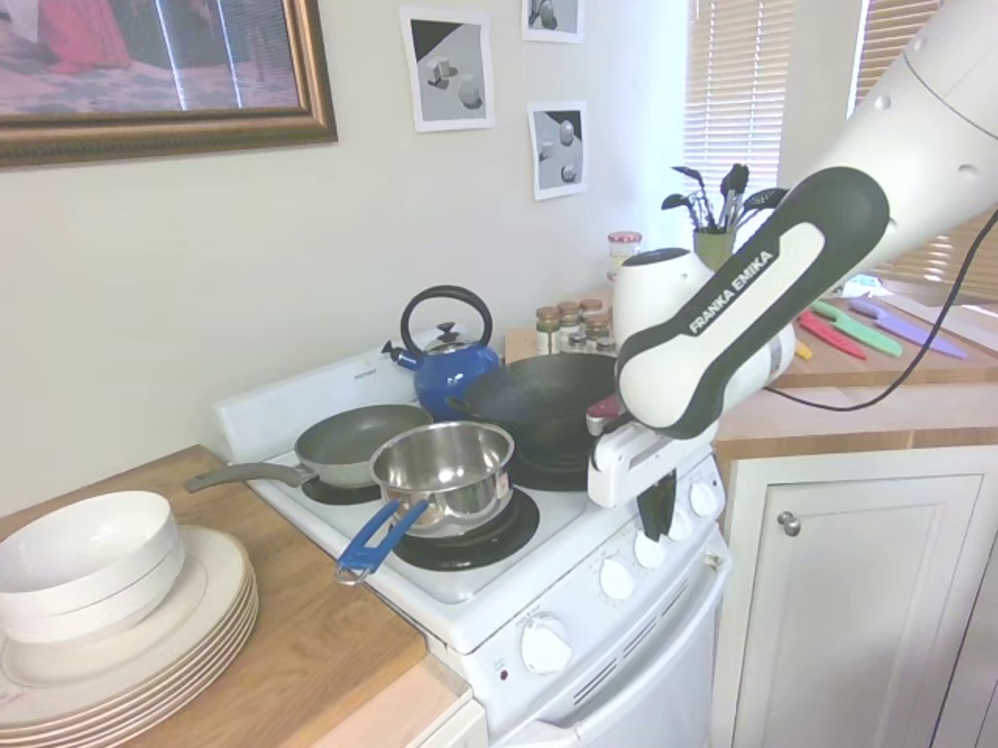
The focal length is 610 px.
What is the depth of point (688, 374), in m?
0.48
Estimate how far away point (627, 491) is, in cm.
65.3
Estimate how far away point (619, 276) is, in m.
0.62
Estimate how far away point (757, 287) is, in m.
0.42
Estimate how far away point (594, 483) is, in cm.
65.1
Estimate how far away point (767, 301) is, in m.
0.42
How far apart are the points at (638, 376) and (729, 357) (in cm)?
7.8
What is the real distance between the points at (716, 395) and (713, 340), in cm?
4.7
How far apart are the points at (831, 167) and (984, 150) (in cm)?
7.6
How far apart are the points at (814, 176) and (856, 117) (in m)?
0.05
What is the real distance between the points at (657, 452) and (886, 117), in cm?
38.9
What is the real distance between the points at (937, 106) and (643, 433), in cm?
37.9
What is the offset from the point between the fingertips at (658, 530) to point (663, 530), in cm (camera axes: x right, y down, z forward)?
0.2, -0.4, -1.4
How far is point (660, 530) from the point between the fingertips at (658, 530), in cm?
1.8
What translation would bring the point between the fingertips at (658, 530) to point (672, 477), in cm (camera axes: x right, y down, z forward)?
0.8, -7.0, -3.2
